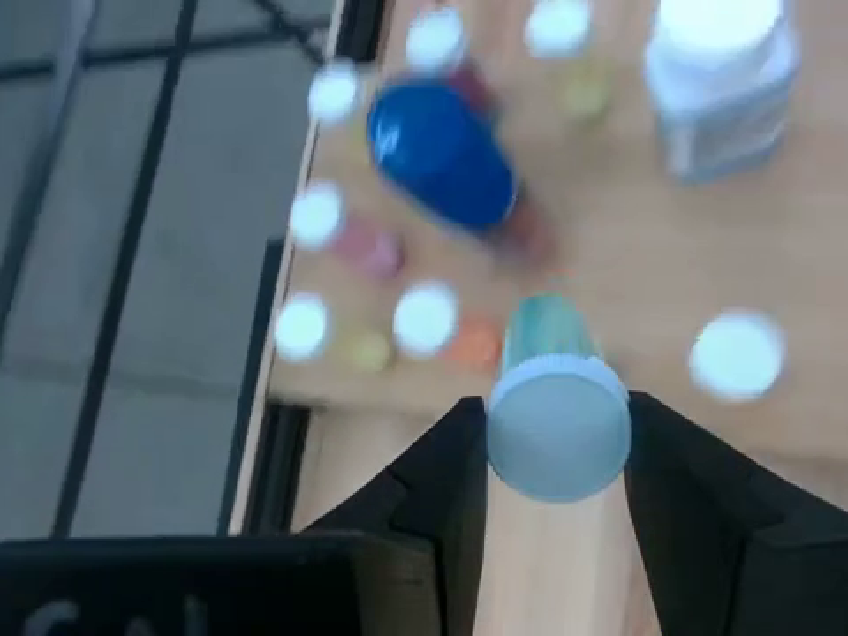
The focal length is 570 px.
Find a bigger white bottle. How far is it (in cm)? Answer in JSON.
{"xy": [721, 53], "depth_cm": 18.0}
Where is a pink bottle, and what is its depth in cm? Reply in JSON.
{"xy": [333, 230], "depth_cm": 24.5}
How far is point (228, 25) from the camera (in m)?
1.771
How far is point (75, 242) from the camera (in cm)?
178.7
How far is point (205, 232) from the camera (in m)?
1.609
